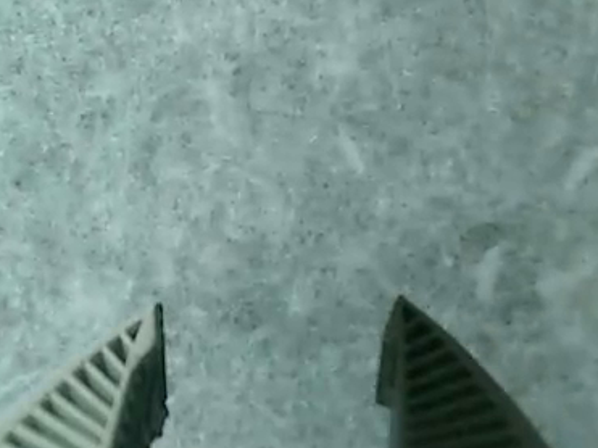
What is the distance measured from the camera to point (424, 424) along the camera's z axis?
0.337 feet

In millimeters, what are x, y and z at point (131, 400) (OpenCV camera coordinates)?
(-24, 25, 102)

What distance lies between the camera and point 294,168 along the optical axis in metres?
0.158

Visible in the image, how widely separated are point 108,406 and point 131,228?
0.059 meters

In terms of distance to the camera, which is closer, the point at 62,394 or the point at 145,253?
the point at 62,394

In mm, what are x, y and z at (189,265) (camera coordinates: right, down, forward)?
(-23, 9, 154)

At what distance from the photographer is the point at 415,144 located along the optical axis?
160 millimetres

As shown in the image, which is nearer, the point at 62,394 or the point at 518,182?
the point at 62,394

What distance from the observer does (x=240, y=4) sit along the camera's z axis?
16.3 cm

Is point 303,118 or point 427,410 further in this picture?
point 303,118

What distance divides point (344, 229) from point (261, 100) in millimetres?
33

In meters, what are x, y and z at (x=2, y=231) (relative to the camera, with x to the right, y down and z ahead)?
(-0.063, 0.002, 0.152)

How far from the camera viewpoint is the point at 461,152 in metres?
0.161

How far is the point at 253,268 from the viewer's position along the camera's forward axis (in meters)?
0.155

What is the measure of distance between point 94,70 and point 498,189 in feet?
0.298

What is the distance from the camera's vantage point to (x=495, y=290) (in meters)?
0.158

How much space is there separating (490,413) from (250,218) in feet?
0.227

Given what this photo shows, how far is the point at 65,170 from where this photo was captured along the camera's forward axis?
154 millimetres

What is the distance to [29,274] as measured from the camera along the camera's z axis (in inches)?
5.95

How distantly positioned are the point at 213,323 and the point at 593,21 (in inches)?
4.14

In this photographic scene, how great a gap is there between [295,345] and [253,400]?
0.047 ft
